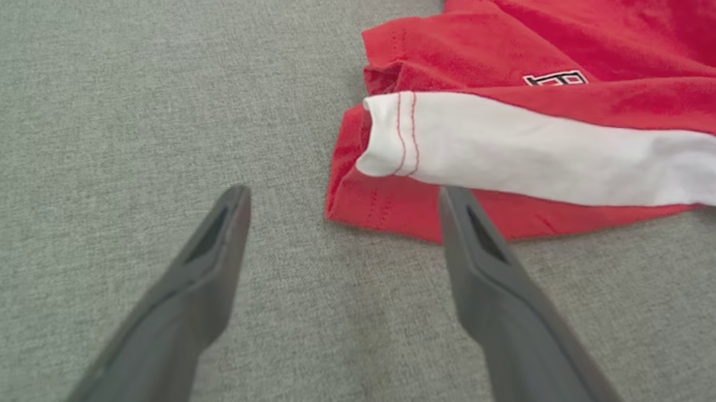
(1) Tell me the distance from the camera to the white-striped leg hem at [418, 137]. In mm, please.
Solution: 141 millimeters
(2) I want to know how far the spot at pixel [634, 178] is from the camera. In mm, please.
Solution: 170 millimeters
(3) So how far away from us is the spot at pixel [146, 36] in this picture? In mm, please.
Solution: 205 millimeters
